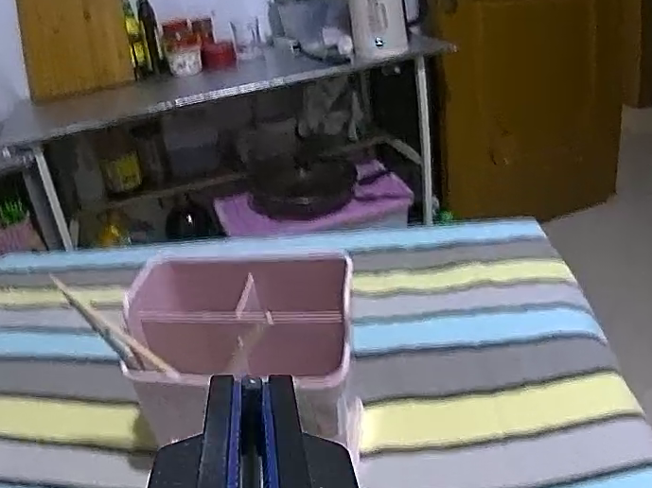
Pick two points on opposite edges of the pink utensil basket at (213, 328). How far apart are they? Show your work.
Real size ≈ 13.0 cm
Edge pixels: (164, 358), (350, 355)
Apparent size = √((350 - 164)² + (358 - 355)²) = 186 px
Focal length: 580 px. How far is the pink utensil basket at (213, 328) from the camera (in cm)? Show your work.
Distance = focal length · real size / apparent size = 580 · 13.0 / 186 = 40.5 cm
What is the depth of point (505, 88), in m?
1.635
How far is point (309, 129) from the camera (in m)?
1.753
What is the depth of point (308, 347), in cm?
37.3
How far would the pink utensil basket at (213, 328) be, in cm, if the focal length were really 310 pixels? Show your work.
Distance = focal length · real size / apparent size = 310 · 13.0 / 186 = 21.7 cm
